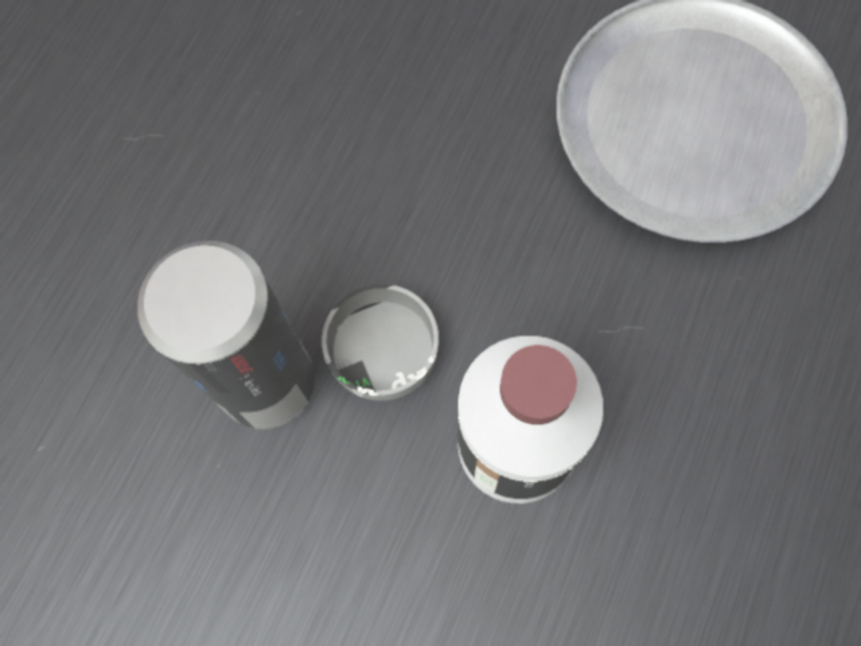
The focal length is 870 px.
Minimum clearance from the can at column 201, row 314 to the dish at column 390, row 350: 0.8 cm
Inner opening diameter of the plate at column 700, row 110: 16.6 cm
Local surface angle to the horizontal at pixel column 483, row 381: 54 deg
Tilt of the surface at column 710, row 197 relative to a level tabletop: 0 deg
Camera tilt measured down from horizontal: 71 deg
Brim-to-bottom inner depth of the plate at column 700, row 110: 0.9 cm
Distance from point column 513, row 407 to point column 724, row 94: 29.1 cm
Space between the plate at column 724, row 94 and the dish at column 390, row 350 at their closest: 11.8 cm
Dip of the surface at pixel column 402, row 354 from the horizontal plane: 0 deg
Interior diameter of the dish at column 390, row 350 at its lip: 5.7 cm
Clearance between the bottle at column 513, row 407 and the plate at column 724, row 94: 10.9 cm
